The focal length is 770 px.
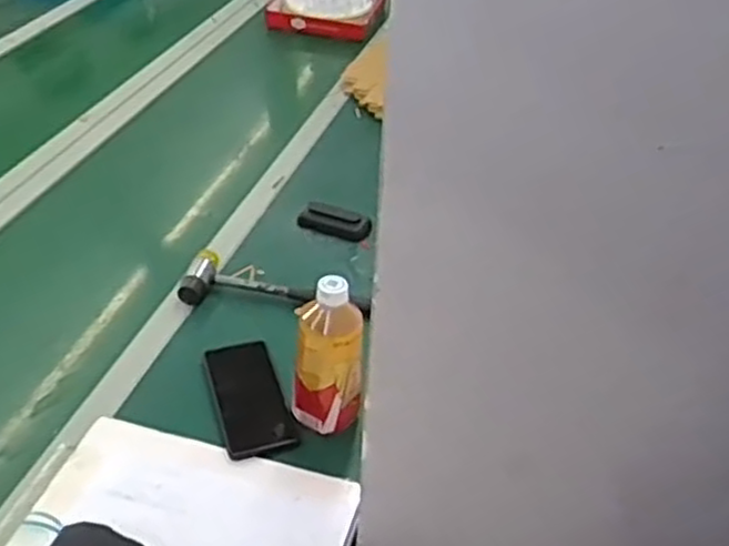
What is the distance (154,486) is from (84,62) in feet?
6.09

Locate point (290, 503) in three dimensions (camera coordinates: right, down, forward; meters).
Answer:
(-0.076, 0.234, 0.770)

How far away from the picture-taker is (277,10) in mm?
1797

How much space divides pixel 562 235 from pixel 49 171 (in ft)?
3.56

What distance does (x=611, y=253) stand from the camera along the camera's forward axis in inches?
20.32

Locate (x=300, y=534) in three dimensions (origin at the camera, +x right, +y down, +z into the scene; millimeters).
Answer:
(-63, 257, 742)

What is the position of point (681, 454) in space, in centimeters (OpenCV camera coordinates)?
(24.6, 14.1, 58.5)

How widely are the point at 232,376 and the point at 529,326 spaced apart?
0.41 m

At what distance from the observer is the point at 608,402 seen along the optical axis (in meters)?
0.60

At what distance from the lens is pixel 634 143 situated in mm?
439

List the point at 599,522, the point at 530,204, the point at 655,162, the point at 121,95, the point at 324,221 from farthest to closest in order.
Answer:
the point at 121,95
the point at 324,221
the point at 599,522
the point at 530,204
the point at 655,162

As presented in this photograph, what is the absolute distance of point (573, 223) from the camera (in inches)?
20.52

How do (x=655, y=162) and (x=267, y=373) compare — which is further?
(x=267, y=373)

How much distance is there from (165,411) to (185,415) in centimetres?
2.4

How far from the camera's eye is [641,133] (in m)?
0.43

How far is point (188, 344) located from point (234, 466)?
193 mm

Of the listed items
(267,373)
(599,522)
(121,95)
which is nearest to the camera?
(599,522)

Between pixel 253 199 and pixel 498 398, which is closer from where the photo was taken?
pixel 498 398

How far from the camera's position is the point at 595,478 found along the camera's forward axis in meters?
0.63

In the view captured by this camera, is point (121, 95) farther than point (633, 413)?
Yes

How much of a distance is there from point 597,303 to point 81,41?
2.08 m

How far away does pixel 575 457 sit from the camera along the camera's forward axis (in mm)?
637

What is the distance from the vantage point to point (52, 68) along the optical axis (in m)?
2.23
